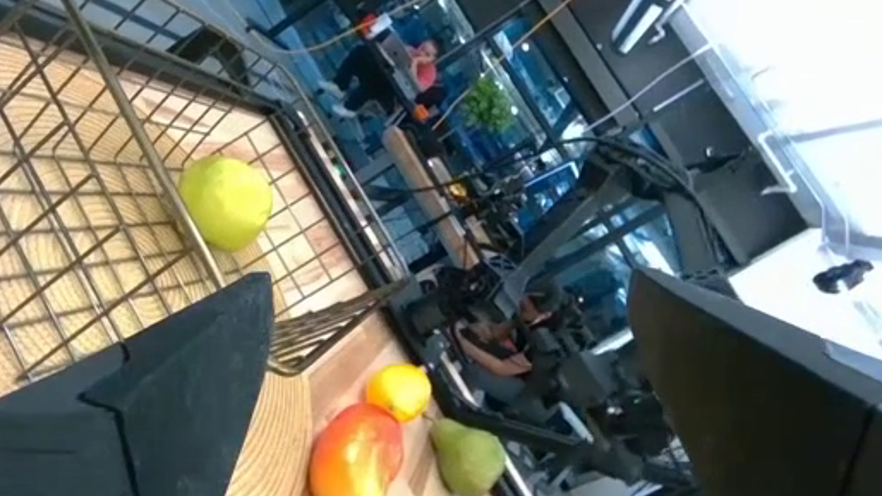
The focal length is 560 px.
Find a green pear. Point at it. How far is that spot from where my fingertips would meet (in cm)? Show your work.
Where the fingertips would meet: at (451, 296), depth ≈ 11.0 cm
Green pear: at (469, 448), depth ≈ 61.7 cm
Ahead = object depth - fingertip depth = 61.7 - 11.0 = 50.7 cm
Right of the fingertips ≈ 6.7 cm
Down from the fingertips ≈ 25.9 cm
Straight-line distance = √(ahead² + right² + down²) = √(50.7² + 6.7² + 25.9²) = 57.3 cm
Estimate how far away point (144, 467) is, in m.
0.064
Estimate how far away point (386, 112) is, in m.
3.253
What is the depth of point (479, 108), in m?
2.975
